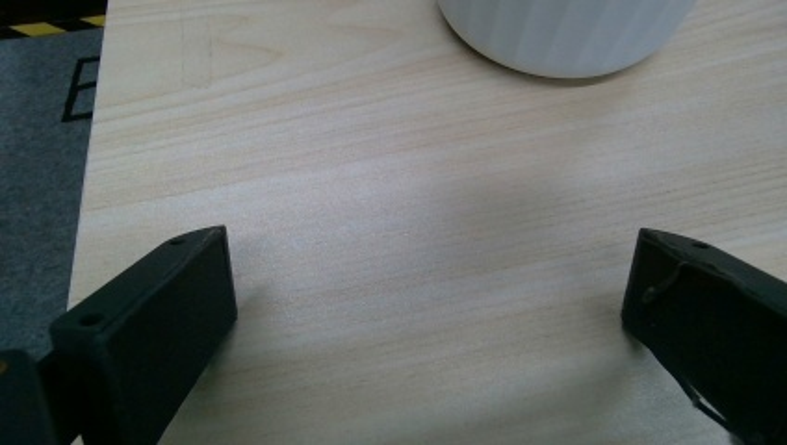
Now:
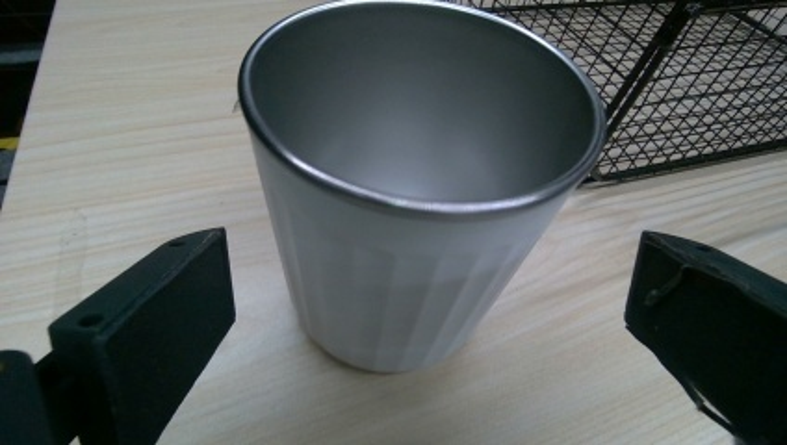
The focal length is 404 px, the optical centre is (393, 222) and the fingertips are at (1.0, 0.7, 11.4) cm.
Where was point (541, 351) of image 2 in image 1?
[746, 82]
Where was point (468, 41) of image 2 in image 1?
out of view
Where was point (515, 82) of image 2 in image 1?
out of view
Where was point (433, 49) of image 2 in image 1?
out of view
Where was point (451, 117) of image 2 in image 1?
out of view
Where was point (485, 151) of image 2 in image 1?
out of view
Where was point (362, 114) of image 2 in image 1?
out of view
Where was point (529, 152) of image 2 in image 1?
out of view
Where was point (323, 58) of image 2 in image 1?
out of view
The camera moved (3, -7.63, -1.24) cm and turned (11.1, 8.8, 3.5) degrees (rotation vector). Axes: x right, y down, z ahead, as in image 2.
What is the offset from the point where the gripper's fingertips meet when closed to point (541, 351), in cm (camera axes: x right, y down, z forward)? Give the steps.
Same point in image 1: (746, 82)
Lens distortion: small
Without the rotation = (746, 82) rotated by (-11.1, -8.8, -3.5) degrees = (631, 159)
Parallax in y = 159 - 351 = -192 px
Pixels from centre = 159 - 222 = -63 px
Depth = (focal length * move down - pixels from centre * move ahead) / parallax = (404 * (-7.63) - (-63) * (-1.24)) / (-192) = (-3082.52 - 78.12) / (-192) = -3160.64 / (-192) = 16.5 cm
Right of the camera = (x - centre x) * depth / focal length = (541 - 393) * 16.5 / 404 = 6.0 cm
Down from the camera = (y - centre y) * depth / focal length = (351 - 222) * 16.5 / 404 = 5.3 cm
From the fingertips = (right, down, depth) - fingertips = (6.0, 5.3, 16.5) - (1.0, 0.7, 11.4) = (5.0, 4.6, 5.1) cm
Between the fingers? no
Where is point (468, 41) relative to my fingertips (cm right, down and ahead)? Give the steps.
Same point in image 1: out of view, so can't triangulate
Depth by eye ~ 12.5 cm
Right of the camera = (x - centre x) * depth / focal length = (468 - 393) * 12.5 / 404 = 2.3 cm
Down from the camera = (y - centre y) * depth / focal length = (41 - 222) * 12.5 / 404 = -5.6 cm
From the fingertips = (right, down, depth) - fingertips = (2.3, -5.6, 12.5) - (1.0, 0.7, 11.4) = (1.3, -6.3, 1.1) cm
Between the fingers? no
